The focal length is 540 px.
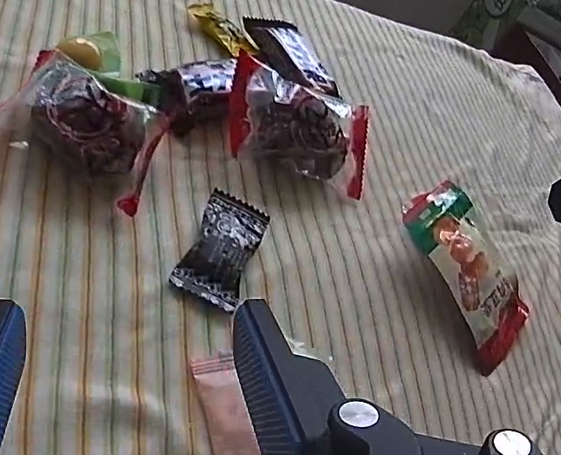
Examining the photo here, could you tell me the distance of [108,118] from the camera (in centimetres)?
19.5

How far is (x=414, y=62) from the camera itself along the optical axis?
1.388 feet

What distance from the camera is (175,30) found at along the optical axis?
29.7cm

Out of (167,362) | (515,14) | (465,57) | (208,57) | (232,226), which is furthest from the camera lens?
(515,14)

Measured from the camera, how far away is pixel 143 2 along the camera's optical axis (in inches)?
11.75

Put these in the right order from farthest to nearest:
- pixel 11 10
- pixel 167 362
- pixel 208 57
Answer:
pixel 208 57, pixel 11 10, pixel 167 362

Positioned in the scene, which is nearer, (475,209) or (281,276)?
(281,276)

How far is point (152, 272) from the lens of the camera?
201mm

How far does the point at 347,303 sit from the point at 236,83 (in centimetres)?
11.5

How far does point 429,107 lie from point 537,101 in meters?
0.19

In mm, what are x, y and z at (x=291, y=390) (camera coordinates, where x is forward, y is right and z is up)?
(91, 3, -28)

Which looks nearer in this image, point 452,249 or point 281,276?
point 281,276

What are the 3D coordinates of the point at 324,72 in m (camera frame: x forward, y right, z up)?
(0.309, 0.029, 0.090)

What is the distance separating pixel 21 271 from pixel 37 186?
0.04 meters

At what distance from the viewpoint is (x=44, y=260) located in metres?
0.18

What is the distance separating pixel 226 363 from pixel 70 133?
0.10 m

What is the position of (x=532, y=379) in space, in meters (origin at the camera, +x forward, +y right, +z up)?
(0.280, 0.151, -0.088)

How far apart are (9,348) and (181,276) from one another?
10.8 centimetres

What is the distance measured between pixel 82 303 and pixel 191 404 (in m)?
0.05

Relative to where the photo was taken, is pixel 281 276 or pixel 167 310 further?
pixel 281 276

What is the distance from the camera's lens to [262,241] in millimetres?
239

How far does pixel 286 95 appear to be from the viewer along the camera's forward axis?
25.5cm

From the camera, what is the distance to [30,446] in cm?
14.4
